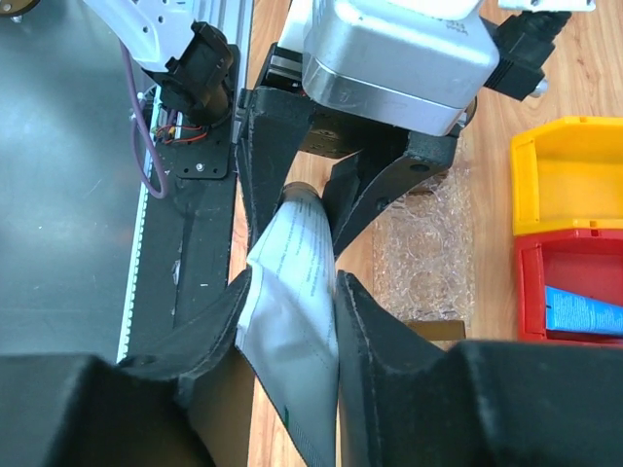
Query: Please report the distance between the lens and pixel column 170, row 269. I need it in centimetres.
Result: Approx. 52.2 centimeters.
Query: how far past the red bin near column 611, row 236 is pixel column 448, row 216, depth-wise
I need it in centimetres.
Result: Approx. 9.4 centimeters.
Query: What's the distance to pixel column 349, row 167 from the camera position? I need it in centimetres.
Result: Approx. 20.9 centimeters.
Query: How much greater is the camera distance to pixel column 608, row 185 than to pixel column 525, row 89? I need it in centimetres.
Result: Approx. 40.0 centimeters.
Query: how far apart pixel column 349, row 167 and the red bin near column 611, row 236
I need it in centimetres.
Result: Approx. 34.8 centimeters.
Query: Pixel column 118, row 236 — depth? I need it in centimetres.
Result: Approx. 54.0 centimeters.
